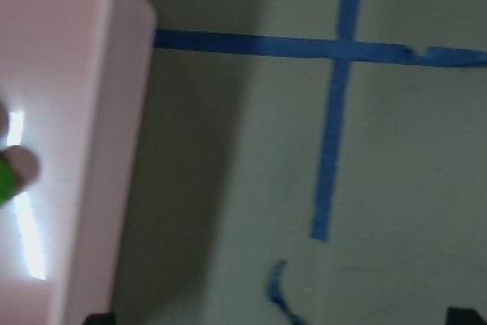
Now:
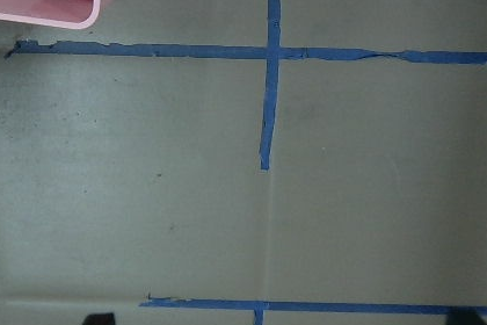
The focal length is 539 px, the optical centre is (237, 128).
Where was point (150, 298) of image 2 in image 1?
out of view
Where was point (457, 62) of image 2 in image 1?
out of view
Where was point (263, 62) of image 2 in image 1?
out of view
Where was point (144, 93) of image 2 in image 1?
out of view
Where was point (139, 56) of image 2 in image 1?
out of view
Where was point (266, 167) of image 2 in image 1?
out of view
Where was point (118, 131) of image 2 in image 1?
out of view
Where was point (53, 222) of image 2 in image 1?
out of view
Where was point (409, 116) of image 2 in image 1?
out of view
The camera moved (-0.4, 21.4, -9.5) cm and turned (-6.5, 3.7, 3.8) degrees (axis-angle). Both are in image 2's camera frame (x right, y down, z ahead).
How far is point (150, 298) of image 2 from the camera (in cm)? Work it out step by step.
In image 1: out of view, so can't triangulate
Estimated depth: about 50.8 cm
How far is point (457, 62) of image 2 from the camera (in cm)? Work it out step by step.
In image 1: out of view, so can't triangulate
Estimated depth: about 43.9 cm
